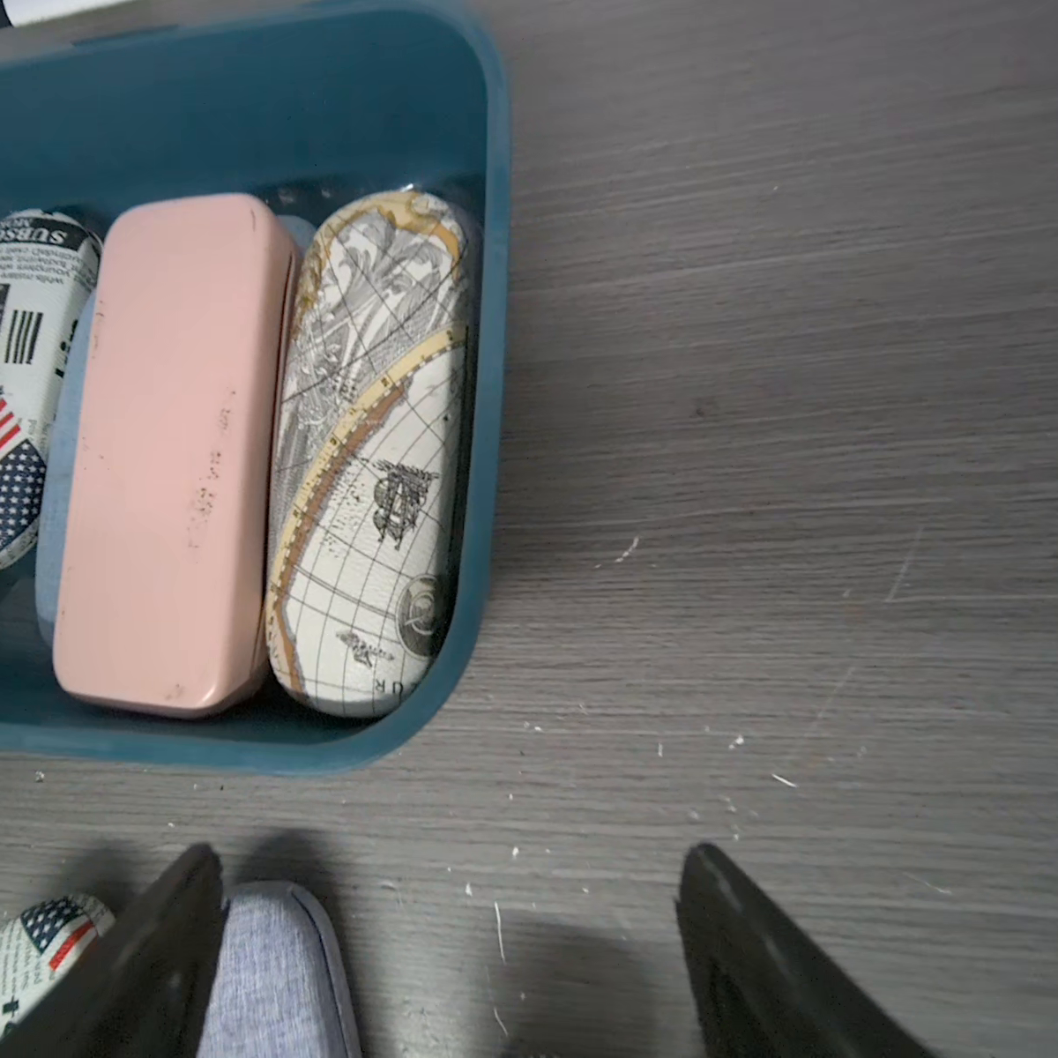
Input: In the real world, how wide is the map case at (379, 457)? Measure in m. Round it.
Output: Around 0.06 metres across.
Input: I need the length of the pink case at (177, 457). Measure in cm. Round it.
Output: 17 centimetres, roughly.
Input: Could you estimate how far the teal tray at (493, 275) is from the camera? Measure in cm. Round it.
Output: Its depth is about 18 centimetres.
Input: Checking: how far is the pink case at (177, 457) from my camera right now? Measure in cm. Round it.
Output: Somewhere near 19 centimetres.
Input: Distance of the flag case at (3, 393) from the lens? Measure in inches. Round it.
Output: Around 10 inches.
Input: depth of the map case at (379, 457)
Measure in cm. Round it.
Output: It's roughly 18 centimetres from the lens.
